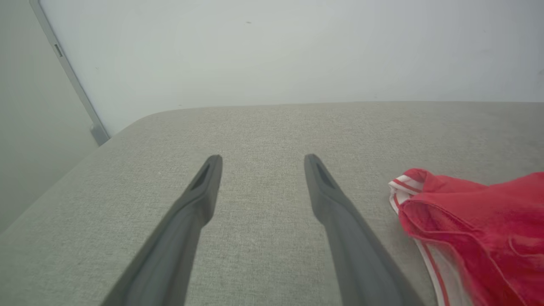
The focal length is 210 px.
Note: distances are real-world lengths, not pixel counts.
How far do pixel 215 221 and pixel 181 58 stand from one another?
570mm

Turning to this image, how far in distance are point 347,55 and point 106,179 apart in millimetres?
616

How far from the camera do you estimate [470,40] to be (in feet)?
1.73

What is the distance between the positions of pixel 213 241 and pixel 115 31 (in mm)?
704

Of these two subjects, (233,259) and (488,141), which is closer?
(233,259)

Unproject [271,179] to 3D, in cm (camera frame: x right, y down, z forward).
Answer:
(-0.1, 4.1, 26.2)

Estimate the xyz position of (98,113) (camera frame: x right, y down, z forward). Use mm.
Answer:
(-659, -127, 767)

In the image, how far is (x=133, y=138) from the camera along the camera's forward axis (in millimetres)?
399

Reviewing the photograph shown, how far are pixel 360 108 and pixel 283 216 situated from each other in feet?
1.00

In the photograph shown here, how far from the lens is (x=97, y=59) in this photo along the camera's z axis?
2.100ft

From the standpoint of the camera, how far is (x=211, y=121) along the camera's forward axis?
1.378 ft

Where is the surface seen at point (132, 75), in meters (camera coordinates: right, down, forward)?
(-0.453, -0.235, 0.662)

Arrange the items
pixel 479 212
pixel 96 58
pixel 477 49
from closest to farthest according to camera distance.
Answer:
pixel 479 212 < pixel 477 49 < pixel 96 58

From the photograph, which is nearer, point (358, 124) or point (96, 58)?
point (358, 124)

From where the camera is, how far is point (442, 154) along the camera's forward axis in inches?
10.68

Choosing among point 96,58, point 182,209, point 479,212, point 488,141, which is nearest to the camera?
point 182,209

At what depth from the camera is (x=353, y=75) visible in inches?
23.94

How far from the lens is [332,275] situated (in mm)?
174

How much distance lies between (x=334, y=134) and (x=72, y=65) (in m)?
0.87

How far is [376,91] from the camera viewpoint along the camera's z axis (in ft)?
2.06

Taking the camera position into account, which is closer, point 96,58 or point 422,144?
point 422,144

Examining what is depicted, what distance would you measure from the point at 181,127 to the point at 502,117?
23.36 inches

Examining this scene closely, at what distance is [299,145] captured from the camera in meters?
0.32
